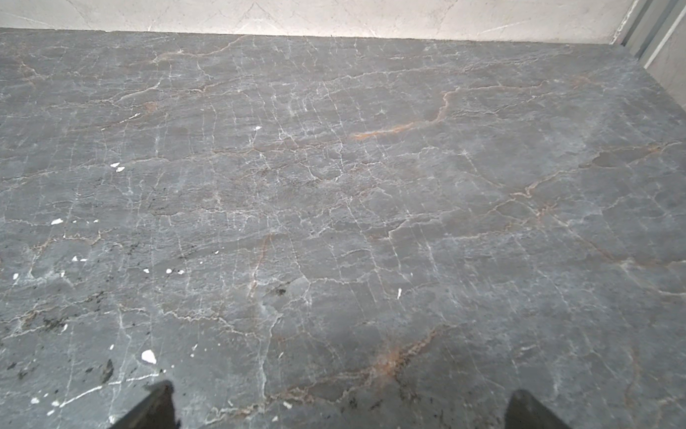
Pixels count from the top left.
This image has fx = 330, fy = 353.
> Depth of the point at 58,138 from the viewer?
27.2 centimeters
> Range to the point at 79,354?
17.0 centimeters
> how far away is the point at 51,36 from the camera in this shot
38.0 centimeters
